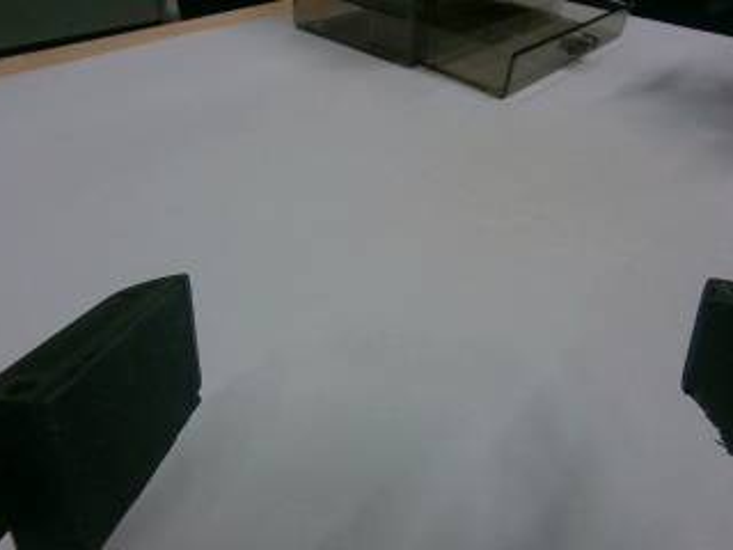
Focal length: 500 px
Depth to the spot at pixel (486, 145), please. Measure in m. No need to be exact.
About 0.29 m.
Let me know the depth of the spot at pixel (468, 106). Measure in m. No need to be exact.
About 0.33 m.
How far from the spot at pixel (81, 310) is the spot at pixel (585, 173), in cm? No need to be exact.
About 25 cm.
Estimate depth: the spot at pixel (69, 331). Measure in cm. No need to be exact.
About 7 cm.
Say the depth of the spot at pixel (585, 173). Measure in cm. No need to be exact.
About 27 cm.
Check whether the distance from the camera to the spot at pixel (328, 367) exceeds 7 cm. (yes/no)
Yes.
